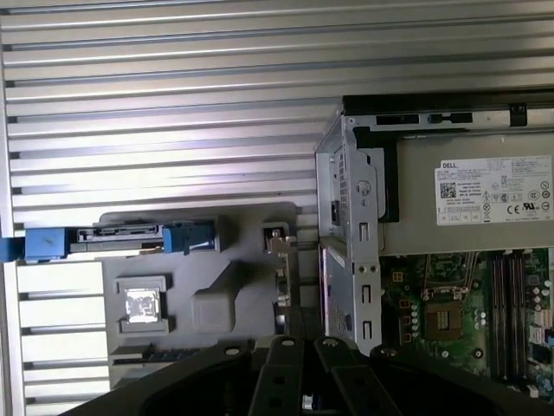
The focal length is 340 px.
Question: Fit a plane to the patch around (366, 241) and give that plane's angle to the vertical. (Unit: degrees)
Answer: Approximately 89 deg

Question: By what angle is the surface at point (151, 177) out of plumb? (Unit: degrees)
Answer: Approximately 90 deg

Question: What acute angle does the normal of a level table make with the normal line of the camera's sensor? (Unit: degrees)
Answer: Approximately 2 deg

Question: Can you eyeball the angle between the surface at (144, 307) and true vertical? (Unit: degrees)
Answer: Approximately 89 deg

